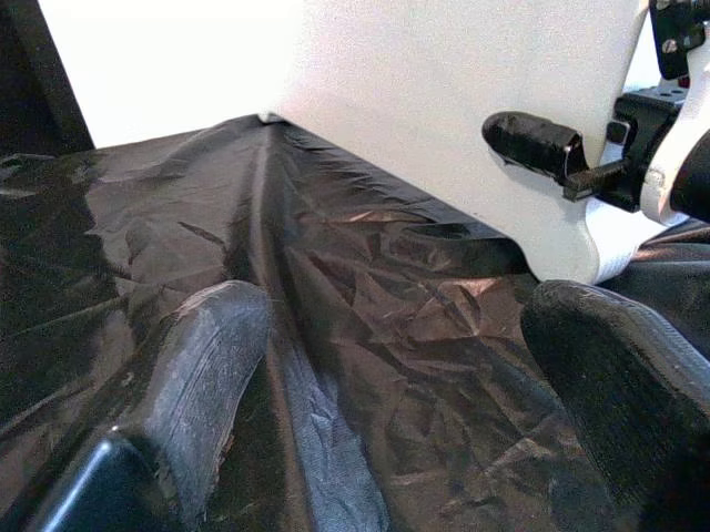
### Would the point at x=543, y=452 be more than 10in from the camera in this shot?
no

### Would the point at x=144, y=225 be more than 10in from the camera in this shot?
yes

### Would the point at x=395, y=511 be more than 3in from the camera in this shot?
yes

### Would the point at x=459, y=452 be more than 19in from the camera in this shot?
no

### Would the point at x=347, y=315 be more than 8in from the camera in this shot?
yes

